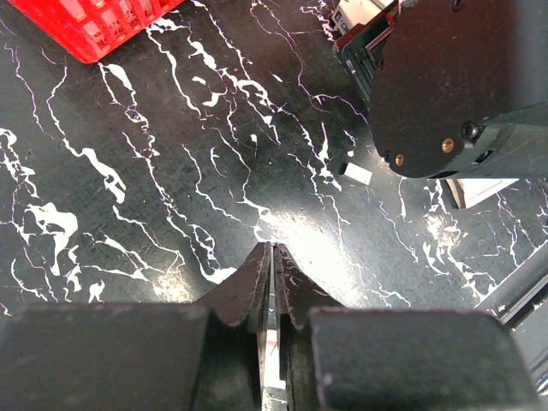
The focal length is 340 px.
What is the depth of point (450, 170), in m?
0.10
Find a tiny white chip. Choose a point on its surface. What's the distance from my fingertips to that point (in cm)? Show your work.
Where the fingertips would meet: pixel (270, 252), depth ≈ 14.9 cm
Tiny white chip: pixel (354, 171), depth ≈ 30.4 cm
Ahead = object depth - fingertip depth = 30.4 - 14.9 = 15.5 cm
Right of the fingertips ≈ 7.4 cm
Down from the fingertips ≈ -5.3 cm
Total distance = sqrt(ahead^2 + right^2 + down^2) = sqrt(15.5^2 + 7.4^2 + (-5.3)^2) = 18.0 cm
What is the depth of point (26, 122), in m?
0.26
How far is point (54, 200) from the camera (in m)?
0.26
